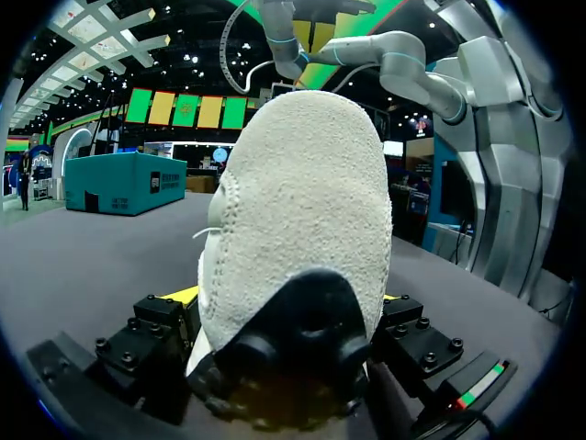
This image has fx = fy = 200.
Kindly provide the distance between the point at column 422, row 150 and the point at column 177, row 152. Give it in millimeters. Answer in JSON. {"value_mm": 5846}
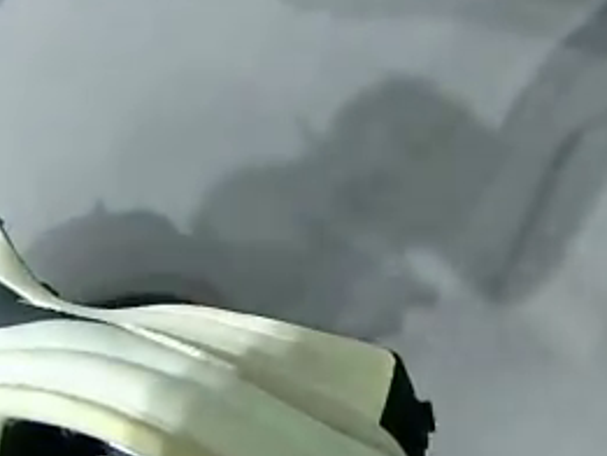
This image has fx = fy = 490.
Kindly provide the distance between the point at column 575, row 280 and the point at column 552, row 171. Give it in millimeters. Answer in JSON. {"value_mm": 90}
